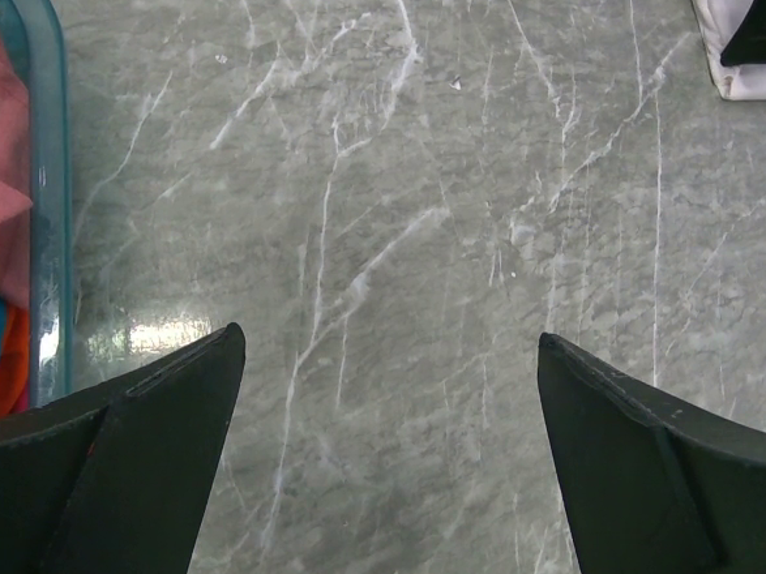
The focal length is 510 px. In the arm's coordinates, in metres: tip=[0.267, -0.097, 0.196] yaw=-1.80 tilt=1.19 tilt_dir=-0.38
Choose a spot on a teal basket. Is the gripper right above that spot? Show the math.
Teal basket: pixel (26, 22)
Where the gripper would land: (293, 384)
Error right in the picture ≈ -0.145 m
Error up in the picture ≈ 0.149 m
Picture right, in the arm's axes = (cos(yaw), sin(yaw)) = (cos(-1.80), sin(-1.80)) = (-0.227, -0.974)
Picture up, in the arm's axes = (-sin(yaw), cos(yaw)) = (0.974, -0.227)
Move = error right · picture right + error up · picture up = -0.145 · (-0.227, -0.974) + 0.149 · (0.974, -0.227) = (0.178, 0.107) m
Goal = tip + move = (0.267, -0.097) + (0.178, 0.107) = (0.445, 0.010) m
Distance to move = √(0.178² + 0.107²) = 0.208 m
Lined up (within 0.02 m)? 0.208 ≥ 0.02, so no
